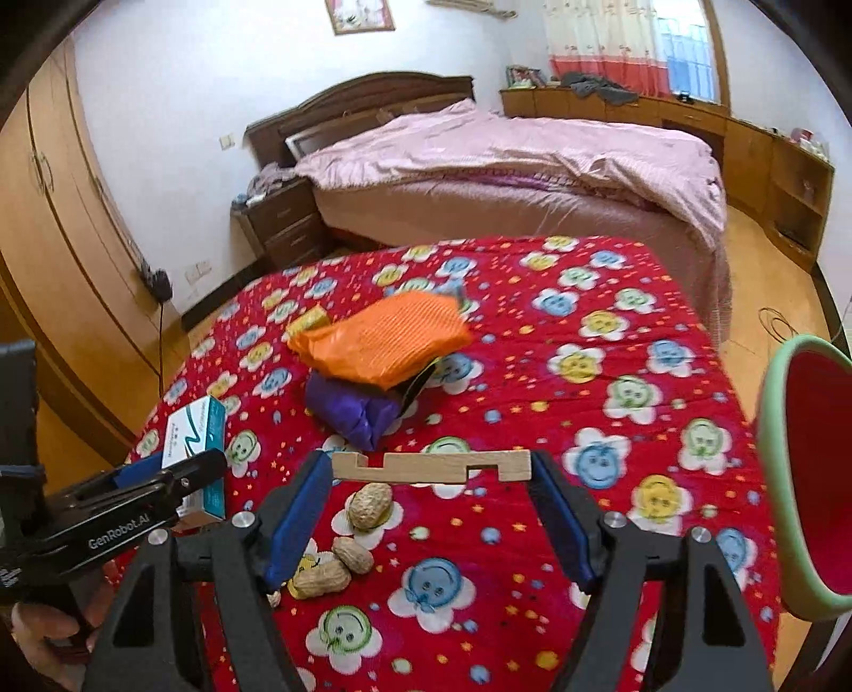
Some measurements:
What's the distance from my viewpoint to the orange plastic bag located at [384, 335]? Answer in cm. It's about 20.3 cm away.
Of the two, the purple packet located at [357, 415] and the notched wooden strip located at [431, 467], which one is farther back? It would be the purple packet.
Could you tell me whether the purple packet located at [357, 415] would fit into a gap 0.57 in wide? no
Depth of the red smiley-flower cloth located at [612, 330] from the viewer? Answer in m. About 0.221 m.
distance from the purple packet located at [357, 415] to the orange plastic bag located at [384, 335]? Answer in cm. About 5.3 cm, straight-line.
